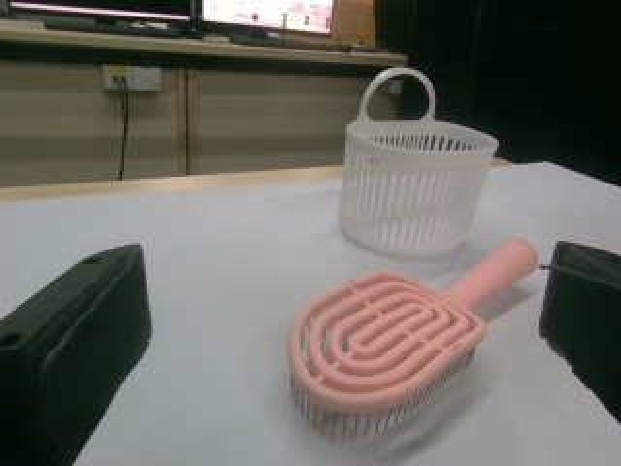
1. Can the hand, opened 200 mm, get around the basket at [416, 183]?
yes
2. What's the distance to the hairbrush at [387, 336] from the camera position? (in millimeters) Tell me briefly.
211 mm.
